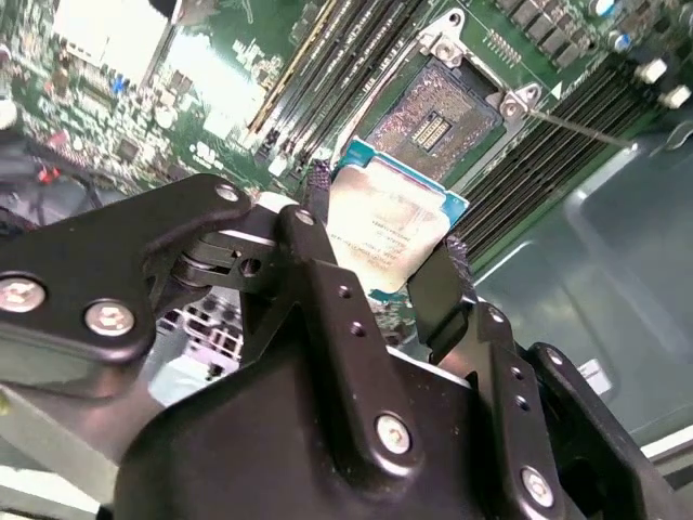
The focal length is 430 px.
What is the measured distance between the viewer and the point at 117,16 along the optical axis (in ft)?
0.654

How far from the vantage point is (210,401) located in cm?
6.1

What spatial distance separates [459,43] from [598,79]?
74mm

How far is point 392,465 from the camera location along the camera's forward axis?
2.25 inches

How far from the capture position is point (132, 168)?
25.4 cm

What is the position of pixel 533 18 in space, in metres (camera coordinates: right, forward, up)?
(0.088, 0.199, 0.112)

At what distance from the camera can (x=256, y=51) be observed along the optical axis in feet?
0.705

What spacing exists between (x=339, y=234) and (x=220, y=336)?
0.685ft

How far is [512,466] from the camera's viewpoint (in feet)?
0.223

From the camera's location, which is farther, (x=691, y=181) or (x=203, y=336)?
(x=203, y=336)

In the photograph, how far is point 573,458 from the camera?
9.4cm

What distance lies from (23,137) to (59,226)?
9.04 inches

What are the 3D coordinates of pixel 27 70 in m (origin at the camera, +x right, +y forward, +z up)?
(-0.167, 0.223, 0.098)

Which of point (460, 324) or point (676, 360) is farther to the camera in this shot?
point (676, 360)

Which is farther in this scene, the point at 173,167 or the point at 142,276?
the point at 173,167

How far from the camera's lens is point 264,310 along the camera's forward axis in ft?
0.354

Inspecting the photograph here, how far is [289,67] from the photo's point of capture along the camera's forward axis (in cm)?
21.7

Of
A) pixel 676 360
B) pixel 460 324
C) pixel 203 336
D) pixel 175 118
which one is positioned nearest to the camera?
pixel 460 324

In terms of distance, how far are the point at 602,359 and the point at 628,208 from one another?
8.4 cm

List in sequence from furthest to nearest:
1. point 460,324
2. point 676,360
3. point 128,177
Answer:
point 128,177, point 676,360, point 460,324

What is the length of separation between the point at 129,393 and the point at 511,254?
0.820 feet

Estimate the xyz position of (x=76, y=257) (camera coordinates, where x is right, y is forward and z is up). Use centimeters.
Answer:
(-4.2, 6.7, 0.0)
